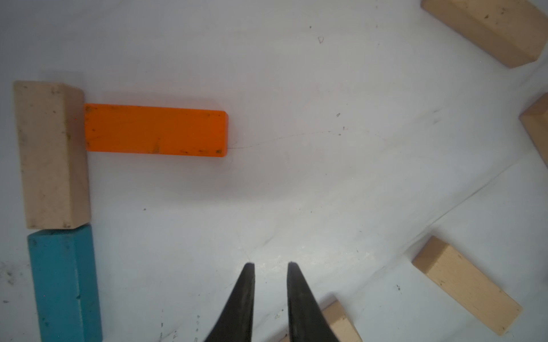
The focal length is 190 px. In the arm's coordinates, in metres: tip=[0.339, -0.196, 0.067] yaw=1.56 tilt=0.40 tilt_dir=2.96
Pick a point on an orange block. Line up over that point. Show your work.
Orange block: at (122, 128)
Spot straight below the gripper: (266, 230)
Offset right in the image ≈ -0.095 m
Offset up in the image ≈ 0.072 m
Image right, in the arm's axes = (cos(yaw), sin(yaw)) = (cos(1.56), sin(1.56)) = (0.011, 1.000)
Image up, in the arm's axes = (-sin(yaw), cos(yaw)) = (-1.000, 0.011)
Move = offset right · image right + offset up · image up = -0.095 · (0.011, 1.000) + 0.072 · (-1.000, 0.011) = (-0.073, -0.094) m
Goal = tip + move = (0.339, -0.196) + (-0.073, -0.094) = (0.266, -0.290) m
Length of the move = √((-0.073)² + (-0.094)²) = 0.119 m
Lined up already (within 0.02 m)? 0.119 ≥ 0.02, so no
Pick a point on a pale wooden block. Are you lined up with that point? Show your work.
Pale wooden block: at (48, 103)
Spot straight below the gripper: (266, 230)
Offset right in the image ≈ -0.138 m
Offset up in the image ≈ 0.087 m
Image right, in the arm's axes = (cos(yaw), sin(yaw)) = (cos(1.56), sin(1.56)) = (0.011, 1.000)
Image up, in the arm's axes = (-sin(yaw), cos(yaw)) = (-1.000, 0.011)
Move = offset right · image right + offset up · image up = -0.138 · (0.011, 1.000) + 0.087 · (-1.000, 0.011) = (-0.089, -0.137) m
Goal = tip + move = (0.339, -0.196) + (-0.089, -0.137) = (0.250, -0.333) m
Length of the move = √((-0.089)² + (-0.137)²) = 0.163 m
Lined up (within 0.02 m)? 0.163 ≥ 0.02, so no
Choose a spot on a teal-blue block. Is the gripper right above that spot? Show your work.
Teal-blue block: at (60, 250)
Spot straight below the gripper: (266, 230)
Offset right in the image ≈ -0.141 m
Offset up in the image ≈ -0.005 m
Image right, in the arm's axes = (cos(yaw), sin(yaw)) = (cos(1.56), sin(1.56)) = (0.011, 1.000)
Image up, in the arm's axes = (-sin(yaw), cos(yaw)) = (-1.000, 0.011)
Move = offset right · image right + offset up · image up = -0.141 · (0.011, 1.000) + (-0.005) · (-1.000, 0.011) = (0.003, -0.141) m
Goal = tip + move = (0.339, -0.196) + (0.003, -0.141) = (0.342, -0.337) m
Length of the move = √(0.003² + (-0.141)²) = 0.141 m
Lined up (within 0.02 m)? 0.141 ≥ 0.02, so no
